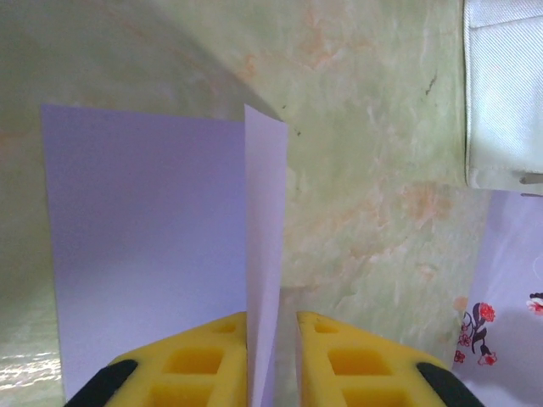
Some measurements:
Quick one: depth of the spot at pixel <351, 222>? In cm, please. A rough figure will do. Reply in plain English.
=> The distance from the camera to the spot at pixel <351, 222> is 22 cm.
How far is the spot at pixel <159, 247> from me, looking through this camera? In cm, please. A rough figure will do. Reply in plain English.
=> The spot at pixel <159, 247> appears at a camera distance of 12 cm.
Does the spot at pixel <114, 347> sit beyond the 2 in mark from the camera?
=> yep
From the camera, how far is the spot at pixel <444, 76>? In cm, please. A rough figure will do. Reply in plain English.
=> Relative to the camera, the spot at pixel <444, 76> sits at a depth of 31 cm.
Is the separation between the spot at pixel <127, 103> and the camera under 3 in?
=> nope
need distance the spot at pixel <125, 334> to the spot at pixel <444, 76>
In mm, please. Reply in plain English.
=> Measured point to point, the spot at pixel <125, 334> and the spot at pixel <444, 76> are 326 mm apart.
